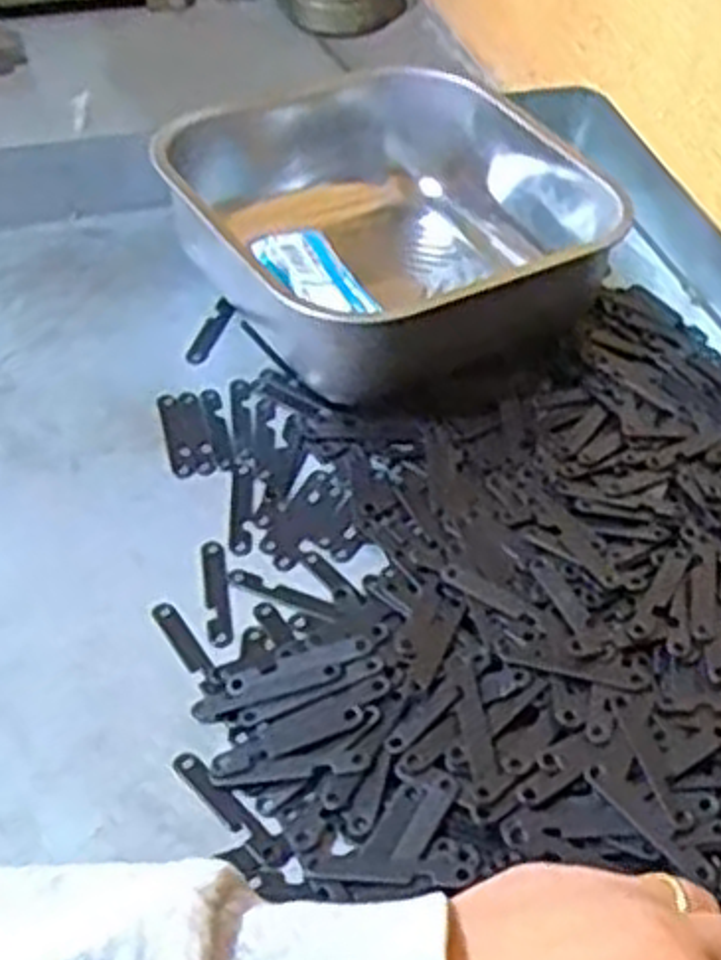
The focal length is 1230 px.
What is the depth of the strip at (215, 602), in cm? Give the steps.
Edge pixels: (212, 542), (222, 648)
Real size ≈ 3.9 cm
Apparent size = √((222 − 212)² + (648 − 542)²) = 106 px
Distance from the camera = focal length × real size / apparent size = 1230 × 3.9 / 106 = 45.3 cm
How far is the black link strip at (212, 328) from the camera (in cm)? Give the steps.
Edge pixels: (228, 302), (189, 365)
Real size ≈ 3.4 cm
Apparent size = √((228 − 189)² + (365 − 302)²) = 74 px
Distance from the camera = focal length × real size / apparent size = 1230 × 3.4 / 74 = 56.5 cm
